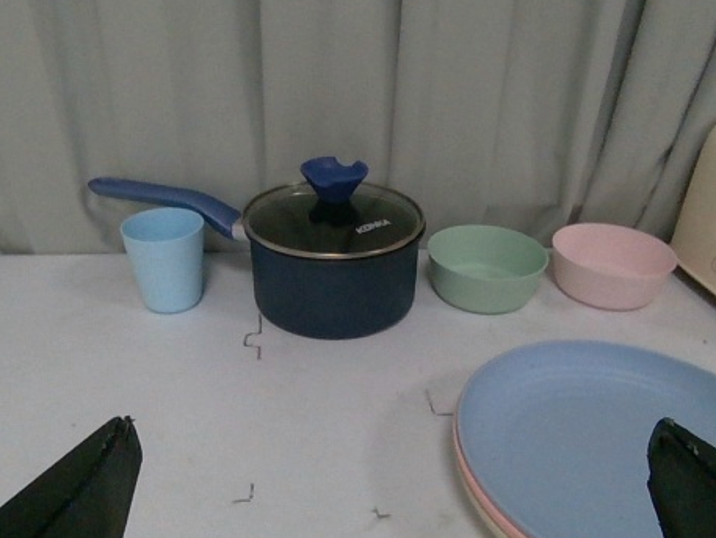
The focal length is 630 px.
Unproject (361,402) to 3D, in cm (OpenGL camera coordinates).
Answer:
(0.2, -10.6, -49.7)

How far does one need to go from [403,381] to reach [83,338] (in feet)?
0.972

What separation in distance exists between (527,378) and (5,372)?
1.427 ft

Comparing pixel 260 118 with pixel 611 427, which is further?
pixel 260 118

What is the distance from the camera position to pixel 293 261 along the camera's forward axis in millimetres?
528

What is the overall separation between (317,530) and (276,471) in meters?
0.058

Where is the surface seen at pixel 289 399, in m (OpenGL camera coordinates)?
(-0.056, -0.105, -0.498)

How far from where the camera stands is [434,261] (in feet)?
2.055

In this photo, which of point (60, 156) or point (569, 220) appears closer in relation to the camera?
point (60, 156)

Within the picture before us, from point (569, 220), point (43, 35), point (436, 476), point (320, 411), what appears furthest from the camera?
point (569, 220)

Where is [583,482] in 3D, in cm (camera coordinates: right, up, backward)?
(15.0, -14.2, -41.8)

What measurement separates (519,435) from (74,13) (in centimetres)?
52.2

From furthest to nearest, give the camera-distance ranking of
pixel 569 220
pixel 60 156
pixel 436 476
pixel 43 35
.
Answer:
pixel 569 220
pixel 60 156
pixel 43 35
pixel 436 476

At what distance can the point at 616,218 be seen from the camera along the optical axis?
0.715 m

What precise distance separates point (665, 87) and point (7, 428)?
665 mm

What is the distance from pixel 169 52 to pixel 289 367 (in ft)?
1.004

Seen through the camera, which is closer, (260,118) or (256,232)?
(256,232)

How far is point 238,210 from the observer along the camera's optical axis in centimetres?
66.9

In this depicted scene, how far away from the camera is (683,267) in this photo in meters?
0.683

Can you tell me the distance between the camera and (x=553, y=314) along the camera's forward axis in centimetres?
62.4

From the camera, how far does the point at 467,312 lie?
62.2 centimetres

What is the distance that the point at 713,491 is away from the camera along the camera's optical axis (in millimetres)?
86

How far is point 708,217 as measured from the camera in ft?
2.124
